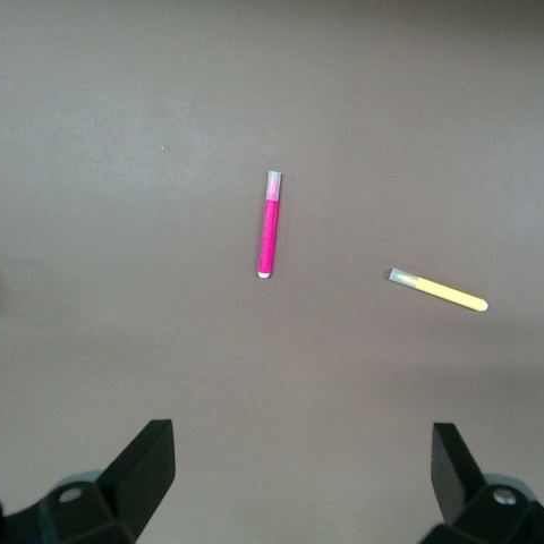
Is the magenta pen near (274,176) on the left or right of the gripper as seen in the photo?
left
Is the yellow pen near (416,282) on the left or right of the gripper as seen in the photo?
right
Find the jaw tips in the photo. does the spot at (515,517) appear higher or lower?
lower
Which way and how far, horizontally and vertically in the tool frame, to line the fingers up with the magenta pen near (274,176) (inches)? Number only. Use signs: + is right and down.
-2.5, -5.3
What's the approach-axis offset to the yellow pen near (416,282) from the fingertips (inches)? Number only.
15.8
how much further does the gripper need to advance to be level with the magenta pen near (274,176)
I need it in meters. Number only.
0.397
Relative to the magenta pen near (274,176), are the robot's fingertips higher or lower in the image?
lower
